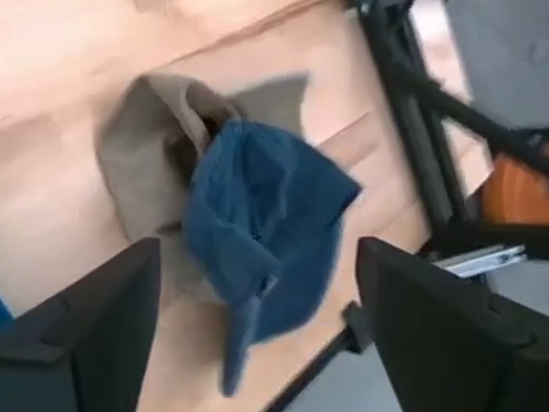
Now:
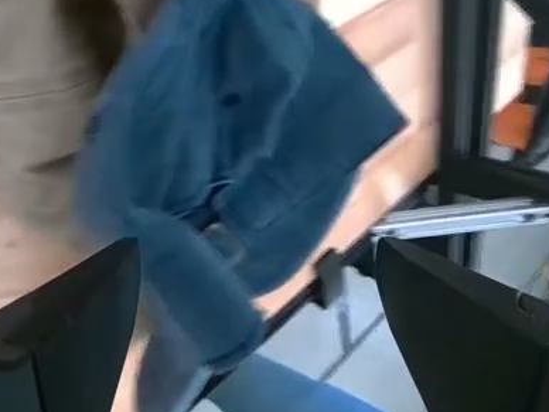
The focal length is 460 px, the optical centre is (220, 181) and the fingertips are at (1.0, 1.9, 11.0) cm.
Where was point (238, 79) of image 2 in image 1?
[257, 176]
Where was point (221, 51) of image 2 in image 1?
[245, 161]
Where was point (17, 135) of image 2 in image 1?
[149, 213]
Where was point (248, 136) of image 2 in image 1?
[268, 208]
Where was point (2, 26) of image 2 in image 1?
[139, 161]
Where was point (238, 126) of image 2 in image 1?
[262, 202]
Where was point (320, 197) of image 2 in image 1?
[319, 243]
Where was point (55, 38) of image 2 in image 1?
[164, 164]
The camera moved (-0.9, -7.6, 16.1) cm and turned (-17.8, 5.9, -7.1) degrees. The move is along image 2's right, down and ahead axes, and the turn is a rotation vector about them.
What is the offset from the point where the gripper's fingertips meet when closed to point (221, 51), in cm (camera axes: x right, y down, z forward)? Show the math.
Match in image 1: (245, 161)
Lens distortion: small
Corrected for the turn = (245, 161) rotated by (17.8, -5.9, 7.1) degrees = (209, 12)
Shift in y = 12 − 51 = -39 px
Pixels from centre = 12 − 181 = -169 px
Depth = (focal length × move down − pixels from centre × move ahead) / shift = (460 × (-7.6) − (-169) × 16.1) / (-39) = (-3496 − (-2720.9)) / (-39) = -775.1 / (-39) = 19.9 cm
Right of the camera = (x − centre x) × depth / focal length = (221 − 220) × 19.9 / 460 = 0.0 cm
Down from the camera = (y − centre y) × depth / focal length = (51 − 181) × 19.9 / 460 = -5.6 cm
From the fingertips = (right, down, depth) − fingertips = (0.0, -5.6, 19.9) − (1.0, 1.9, 11.0) = (-1.0, -7.5, 8.9) cm
Between the fingers? no
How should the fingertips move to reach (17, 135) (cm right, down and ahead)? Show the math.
Match in image 1: (149, 213)
Lens distortion: small
Corrected for the turn = (149, 213) rotated by (17.8, -5.9, 7.1) degrees = (102, 54)
Shift in x = 102 − 17 = 85 px
Pixels from centre = 102 − 220 = -118 px
Depth = (focal length × move right − pixels from centre × move ahead) / shift = (460 × (-0.9) − (-118) × 16.1) / 85 = (-414 − (-1899.8)) / 85 = 1485.8 / 85 = 17.5 cm
Right of the camera = (x − centre x) × depth / focal length = (17 − 220) × 17.5 / 460 = -7.7 cm
Down from the camera = (y − centre y) × depth / focal length = (135 − 181) × 17.5 / 460 = -1.8 cm
From the fingertips = (right, down, depth) − fingertips = (-7.7, -1.8, 17.5) − (1.0, 1.9, 11.0) = (-8.7, -3.7, 6.5) cm
Between the fingers? no
